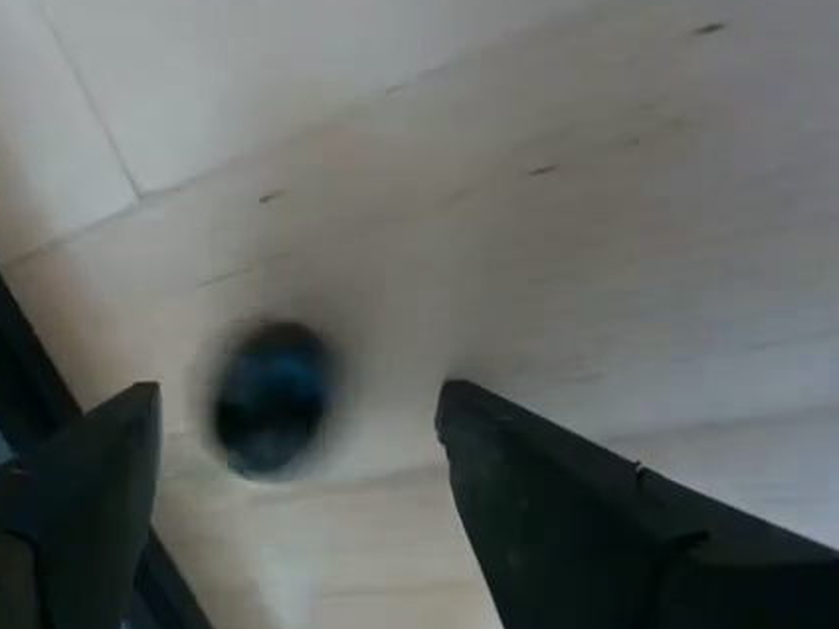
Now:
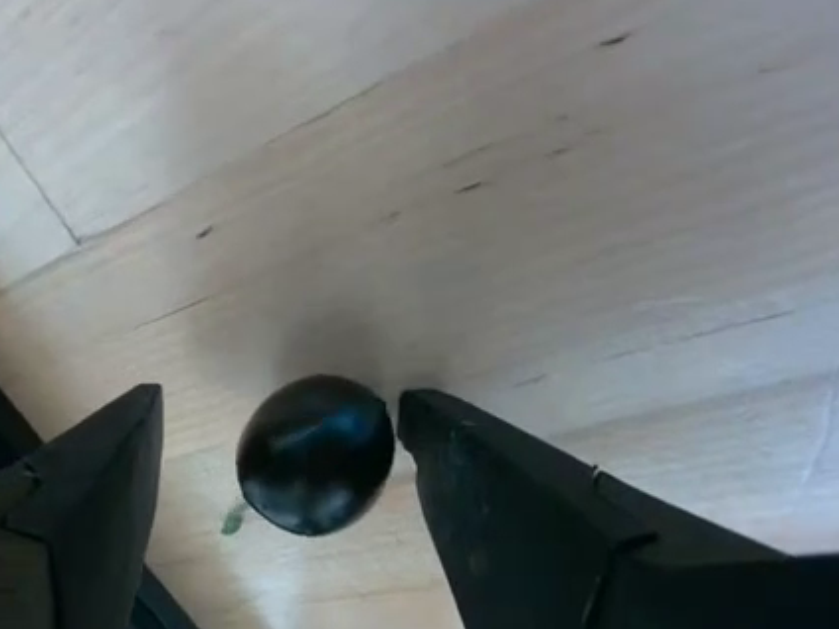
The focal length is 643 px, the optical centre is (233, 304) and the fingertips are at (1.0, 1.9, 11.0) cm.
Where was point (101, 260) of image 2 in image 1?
[161, 217]
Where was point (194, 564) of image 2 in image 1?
[206, 546]
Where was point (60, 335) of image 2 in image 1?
[108, 290]
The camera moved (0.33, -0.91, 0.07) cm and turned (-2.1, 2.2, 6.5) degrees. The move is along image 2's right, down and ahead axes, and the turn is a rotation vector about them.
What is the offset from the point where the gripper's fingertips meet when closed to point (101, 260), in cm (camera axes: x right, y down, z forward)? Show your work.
Same point in image 1: (161, 217)
Lens distortion: small
Corrected for the turn = (161, 217) rotated by (2.1, -2.2, -6.5) degrees = (125, 203)
Disparity in y = 203 - 260 = -57 px
Pixels from centre = 203 - 304 = -101 px
Depth = (focal length × move down - pixels from centre × move ahead) / disparity = (643 × (-0.91) - (-101) × 0.07) / (-57) = (-585.13 - (-7.07)) / (-57) = -578.06 / (-57) = 10.1 cm
Right of the camera = (x - centre x) × depth / focal length = (101 - 233) × 10.1 / 643 = -2.1 cm
Down from the camera = (y - centre y) × depth / focal length = (260 - 304) × 10.1 / 643 = -0.7 cm
Offset = (right, down, depth) - fingertips = (-2.1, -0.7, 10.1) - (1.0, 1.9, 11.0) = (-3.1, -2.6, -0.9) cm
Is that point where the fingertips would close? no
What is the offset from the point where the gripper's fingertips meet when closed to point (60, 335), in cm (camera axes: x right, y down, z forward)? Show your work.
Same point in image 1: (108, 290)
Lens distortion: small
Corrected for the turn = (108, 290) rotated by (2.1, -2.2, -6.5) degrees = (80, 282)
Disparity in y = 282 - 335 = -53 px
Pixels from centre = 282 - 304 = -22 px
Depth = (focal length × move down - pixels from centre × move ahead) / disparity = (643 × (-0.91) - (-22) × 0.07) / (-53) = (-585.13 - (-1.54)) / (-53) = -583.59 / (-53) = 11.0 cm
Right of the camera = (x - centre x) × depth / focal length = (60 - 233) × 11.0 / 643 = -3.0 cm
Down from the camera = (y - centre y) × depth / focal length = (335 - 304) × 11.0 / 643 = 0.5 cm
Offset = (right, down, depth) - fingertips = (-3.0, 0.5, 11.0) - (1.0, 1.9, 11.0) = (-4.0, -1.4, 0.0) cm
Is that point where the fingertips would close? maybe
